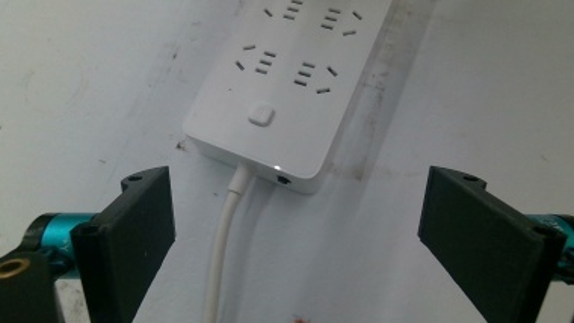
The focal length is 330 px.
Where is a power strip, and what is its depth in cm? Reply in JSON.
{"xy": [287, 83], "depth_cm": 19.1}
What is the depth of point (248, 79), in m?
0.196
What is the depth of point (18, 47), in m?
0.276
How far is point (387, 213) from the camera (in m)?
0.189
